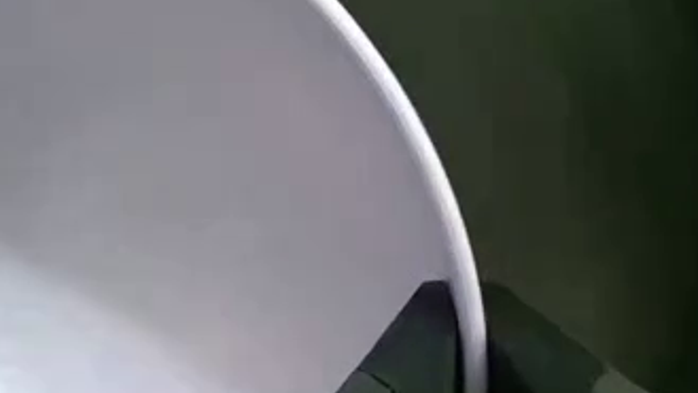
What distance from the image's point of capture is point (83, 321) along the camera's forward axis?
0.14 m

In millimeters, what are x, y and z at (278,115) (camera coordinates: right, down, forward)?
(-11, -13, 110)

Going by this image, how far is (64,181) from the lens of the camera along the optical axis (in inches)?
5.20

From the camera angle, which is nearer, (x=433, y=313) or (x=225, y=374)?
(x=433, y=313)

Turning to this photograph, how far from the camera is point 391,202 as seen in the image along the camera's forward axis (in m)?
0.10

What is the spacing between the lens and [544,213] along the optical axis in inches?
6.00

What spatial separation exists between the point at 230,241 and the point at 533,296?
0.07m

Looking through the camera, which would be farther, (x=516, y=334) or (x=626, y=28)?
(x=626, y=28)

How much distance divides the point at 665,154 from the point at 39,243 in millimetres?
128

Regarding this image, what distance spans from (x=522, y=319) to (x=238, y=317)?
0.06 m

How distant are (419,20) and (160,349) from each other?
0.09 m

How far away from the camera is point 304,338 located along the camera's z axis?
0.401 feet

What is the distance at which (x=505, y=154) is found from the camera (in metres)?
0.15

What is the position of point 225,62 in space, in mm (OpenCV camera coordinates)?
(-19, -21, 110)

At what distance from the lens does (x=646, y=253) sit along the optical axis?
146 mm

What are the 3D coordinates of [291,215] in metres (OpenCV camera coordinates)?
(-0.009, 0.003, 0.117)

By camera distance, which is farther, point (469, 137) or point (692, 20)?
point (469, 137)

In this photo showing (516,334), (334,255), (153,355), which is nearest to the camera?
(516,334)

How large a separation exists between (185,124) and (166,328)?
0.04m

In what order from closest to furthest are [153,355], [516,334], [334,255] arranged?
[516,334] → [334,255] → [153,355]

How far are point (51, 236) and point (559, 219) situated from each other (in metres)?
0.10

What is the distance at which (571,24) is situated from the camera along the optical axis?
0.465 feet

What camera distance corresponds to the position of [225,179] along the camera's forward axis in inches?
4.76
